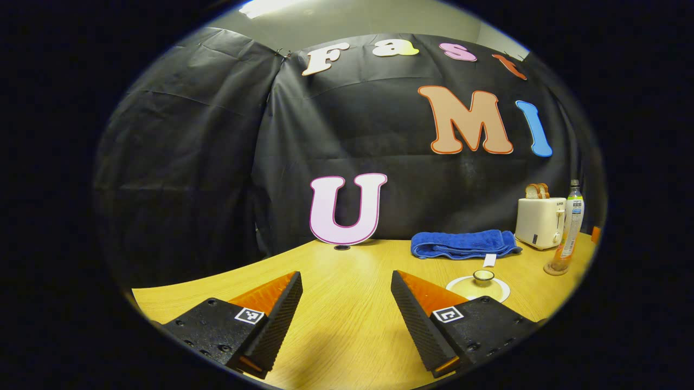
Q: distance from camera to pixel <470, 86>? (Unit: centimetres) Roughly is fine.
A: roughly 44 centimetres
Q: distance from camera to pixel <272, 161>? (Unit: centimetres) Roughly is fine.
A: roughly 79 centimetres
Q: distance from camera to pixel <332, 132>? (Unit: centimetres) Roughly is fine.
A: roughly 71 centimetres
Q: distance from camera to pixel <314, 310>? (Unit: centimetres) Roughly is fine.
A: roughly 22 centimetres
